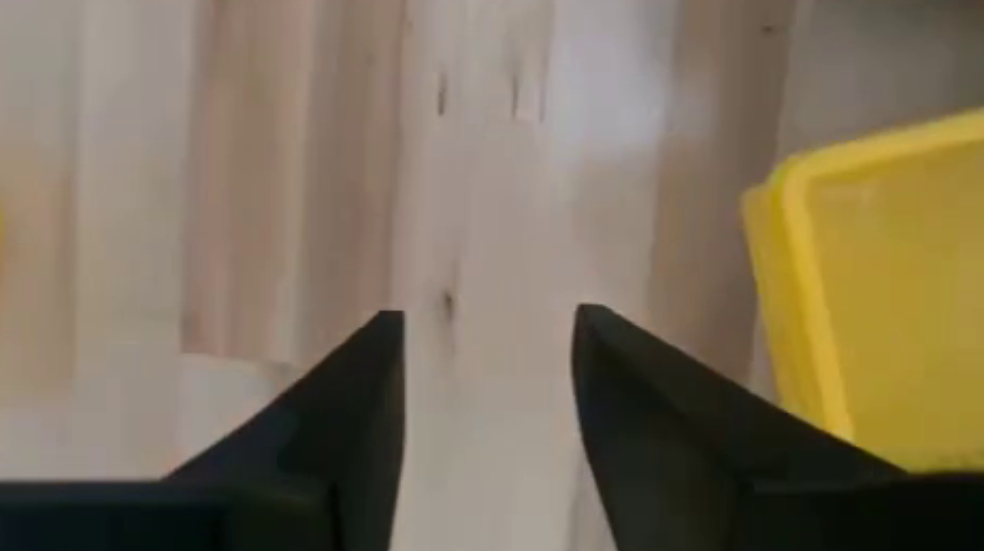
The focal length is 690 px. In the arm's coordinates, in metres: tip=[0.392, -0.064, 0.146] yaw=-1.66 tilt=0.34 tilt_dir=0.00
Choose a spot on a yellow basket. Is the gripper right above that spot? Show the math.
Yellow basket: at (921, 226)
Spot straight below the gripper: (463, 263)
Gap right in the image ≈ 0.140 m
Gap up in the image ≈ 0.016 m
Image right, in the arm's axes = (cos(yaw), sin(yaw)) = (cos(-1.66), sin(-1.66)) = (-0.089, -0.996)
Image up, in the arm's axes = (-sin(yaw), cos(yaw)) = (0.996, -0.089)
Move = gap right × image right + gap up × image up = 0.140 × (-0.089, -0.996) + 0.016 × (0.996, -0.089) = (0.003, -0.141) m
Target = tip + move = (0.392, -0.064) + (0.003, -0.141) = (0.395, -0.205) m
Distance to move = √(0.003² + (-0.141)²) = 0.141 m
Lined up (within 0.02 m)? 0.141 ≥ 0.02, so no
